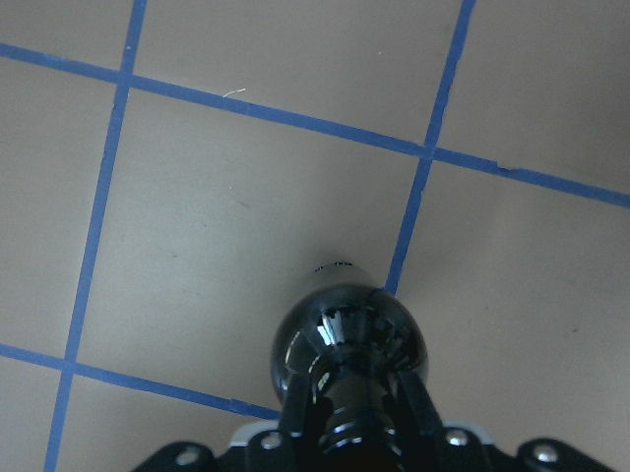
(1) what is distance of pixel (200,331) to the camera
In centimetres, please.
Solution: 37.4 centimetres.
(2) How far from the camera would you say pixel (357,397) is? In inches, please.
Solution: 5.4 inches.
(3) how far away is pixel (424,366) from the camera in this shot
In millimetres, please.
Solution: 207 millimetres.
